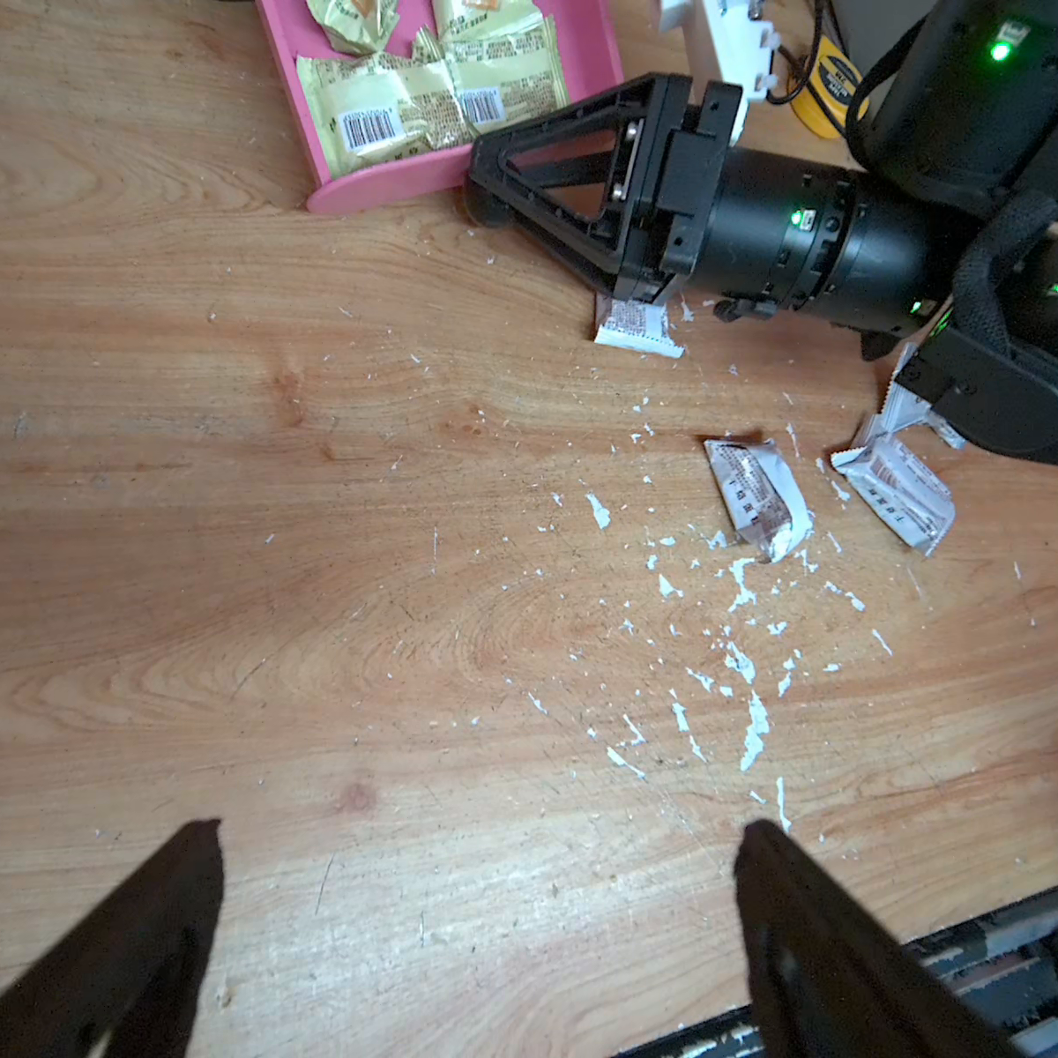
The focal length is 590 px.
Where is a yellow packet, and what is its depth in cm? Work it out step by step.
Pixel: (506, 71)
Edges: (455, 89), (560, 65)
Span in pixels = sqrt((560 - 455)**2 + (89 - 65)**2) = 108 px
Actual span ~ 5.7 cm
Depth = focal length * actual span / span in pixels = 590 * 5.7 / 108 = 31.1 cm
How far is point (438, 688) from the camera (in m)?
0.266
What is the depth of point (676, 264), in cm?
25.7
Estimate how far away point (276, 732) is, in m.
0.241
